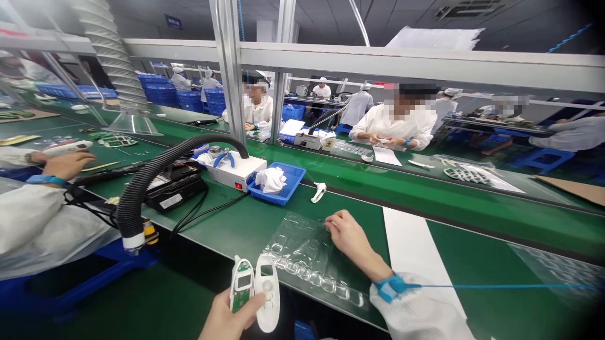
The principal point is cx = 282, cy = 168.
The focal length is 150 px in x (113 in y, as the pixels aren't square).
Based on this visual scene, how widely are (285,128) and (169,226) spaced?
3.022 feet

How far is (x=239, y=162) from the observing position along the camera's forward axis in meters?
0.499

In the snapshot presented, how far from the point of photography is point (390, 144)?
3.030 feet

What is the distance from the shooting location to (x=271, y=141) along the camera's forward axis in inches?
35.69

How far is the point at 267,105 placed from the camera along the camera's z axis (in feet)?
3.874

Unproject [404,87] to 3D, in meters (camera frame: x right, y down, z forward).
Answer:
(0.695, -0.610, 0.838)

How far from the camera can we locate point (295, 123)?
105.9cm

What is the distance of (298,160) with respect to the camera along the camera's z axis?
3.172 ft

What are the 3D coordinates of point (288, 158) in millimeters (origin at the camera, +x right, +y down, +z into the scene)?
(38, -79, 967)

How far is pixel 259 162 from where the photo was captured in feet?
1.659

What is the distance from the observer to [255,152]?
1.606 meters

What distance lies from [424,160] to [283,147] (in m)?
0.945

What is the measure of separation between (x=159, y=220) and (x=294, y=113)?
126.48 inches

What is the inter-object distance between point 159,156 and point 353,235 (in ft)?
1.441

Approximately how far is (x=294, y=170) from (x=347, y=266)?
391 mm

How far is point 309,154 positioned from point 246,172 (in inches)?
22.38

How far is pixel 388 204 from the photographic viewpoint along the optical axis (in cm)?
50.6

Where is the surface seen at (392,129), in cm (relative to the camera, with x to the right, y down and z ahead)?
(75.0, -34.9, 100.6)
